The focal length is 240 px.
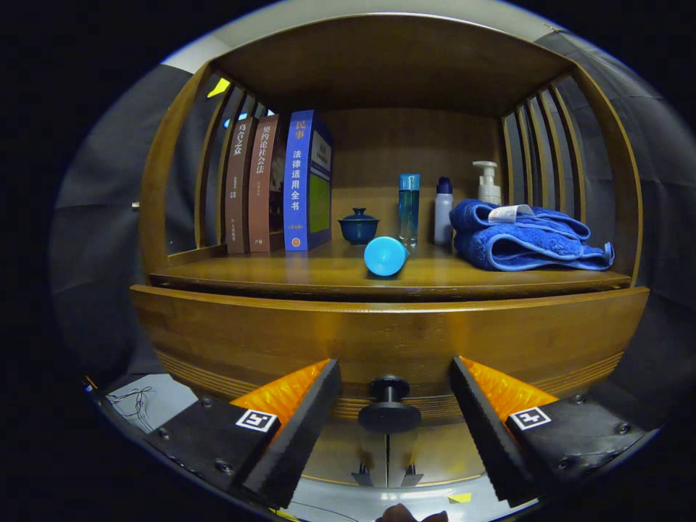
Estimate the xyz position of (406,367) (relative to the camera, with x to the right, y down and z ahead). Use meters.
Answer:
(0.035, 0.079, 0.137)

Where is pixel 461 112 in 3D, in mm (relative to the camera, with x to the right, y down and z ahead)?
(244, -418, 412)

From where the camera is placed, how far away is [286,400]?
0.095 metres

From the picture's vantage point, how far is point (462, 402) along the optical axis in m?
0.095

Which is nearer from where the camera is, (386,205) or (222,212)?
(222,212)

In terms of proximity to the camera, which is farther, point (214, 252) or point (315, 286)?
point (214, 252)

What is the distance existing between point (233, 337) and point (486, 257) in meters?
0.225

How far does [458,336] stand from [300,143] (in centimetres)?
38.4

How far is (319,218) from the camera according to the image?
1.466 feet

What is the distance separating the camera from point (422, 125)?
0.449 metres

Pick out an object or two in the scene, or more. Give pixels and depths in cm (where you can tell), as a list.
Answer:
- lidded blue cup (359, 226): 41.5 cm
- wooden countertop (273, 272)
- pump bottle (486, 183): 36.7 cm
- folded blue towel (526, 238): 17.7 cm
- blue cylinder (384, 255): 18.7 cm

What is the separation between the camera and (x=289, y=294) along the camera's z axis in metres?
0.173

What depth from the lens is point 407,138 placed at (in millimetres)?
464

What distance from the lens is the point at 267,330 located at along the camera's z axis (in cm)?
14.9

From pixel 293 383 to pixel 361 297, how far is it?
0.080 metres

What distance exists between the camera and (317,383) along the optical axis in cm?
10.9

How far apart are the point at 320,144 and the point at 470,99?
1.125 feet

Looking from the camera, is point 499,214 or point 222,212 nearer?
point 499,214
